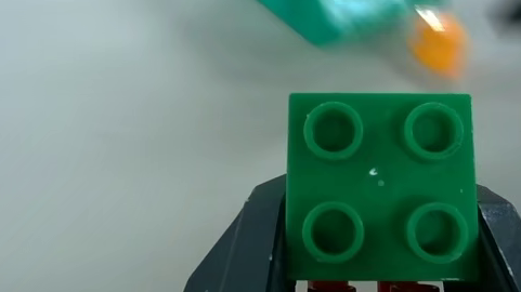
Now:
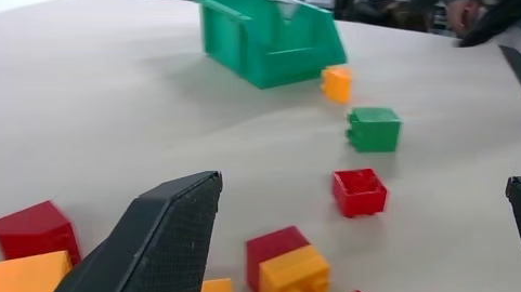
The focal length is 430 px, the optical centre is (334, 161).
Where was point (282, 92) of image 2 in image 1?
[348, 50]
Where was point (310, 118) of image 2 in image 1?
hidden
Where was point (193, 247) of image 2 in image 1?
on the gripper
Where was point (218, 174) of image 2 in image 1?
on the gripper
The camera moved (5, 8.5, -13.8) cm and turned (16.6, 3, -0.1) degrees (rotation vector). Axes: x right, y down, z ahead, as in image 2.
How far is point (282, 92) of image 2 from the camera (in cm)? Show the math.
Match in image 1: (348, 50)
Lens distortion: small
With the camera's turn undone = (348, 50) rotated by (-16.6, -3, 0.1) degrees = (325, 177)
Parallax in y = 177 - 92 = 85 px
Pixels from centre = 177 - 161 = 16 px
Depth = (focal length * move down - pixels from centre * move ahead) / parallax = (430 * 8.5 - 16 * (-13.8)) / 85 = (3655 - (-220.8)) / 85 = 3875.8 / 85 = 45.6 cm
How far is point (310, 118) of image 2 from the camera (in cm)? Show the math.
Match in image 1: hidden, so can't triangulate
Estimated depth ≈ 40.5 cm
